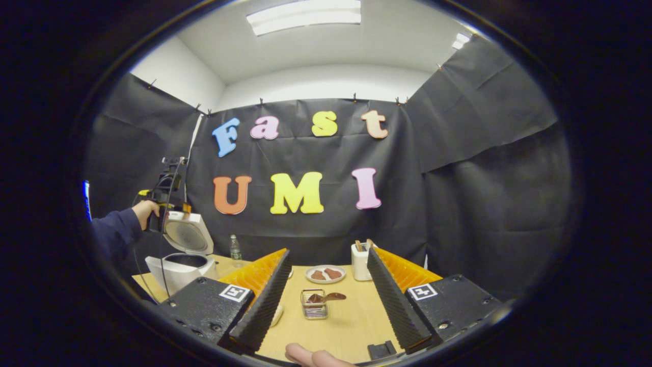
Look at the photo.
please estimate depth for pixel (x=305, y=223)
About 103.0 cm.

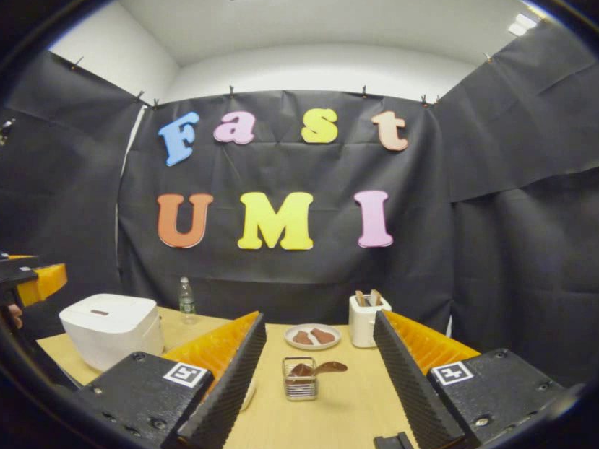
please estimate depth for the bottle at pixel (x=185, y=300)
About 81.4 cm.

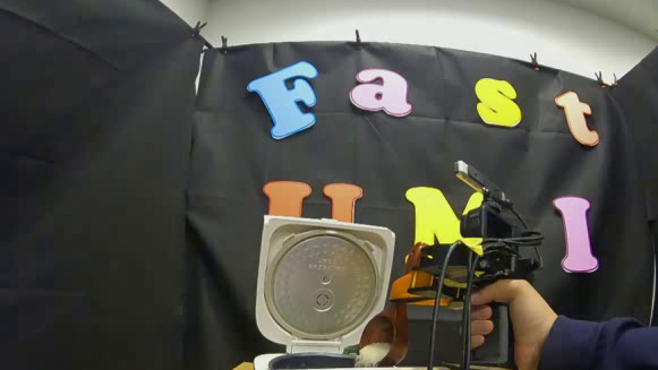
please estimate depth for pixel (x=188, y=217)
About 114.4 cm.

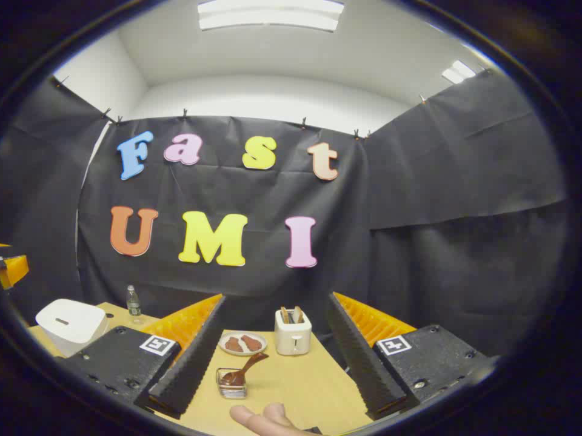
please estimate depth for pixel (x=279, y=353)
About 57.8 cm.

